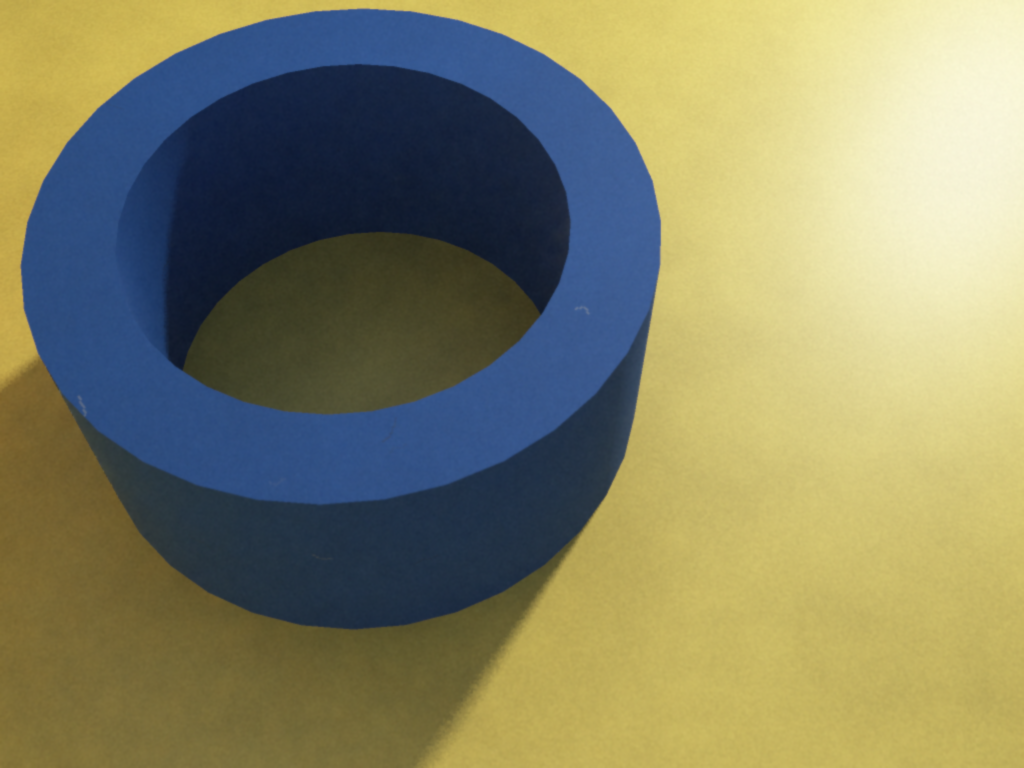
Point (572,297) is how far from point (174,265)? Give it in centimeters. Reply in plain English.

About 8.3 centimeters apart.

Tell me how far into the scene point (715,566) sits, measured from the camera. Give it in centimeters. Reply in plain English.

I'd estimate 22.7 centimeters.

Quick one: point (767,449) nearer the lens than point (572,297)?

Nope.

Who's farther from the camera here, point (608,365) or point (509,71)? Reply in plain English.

Point (509,71) is farther.

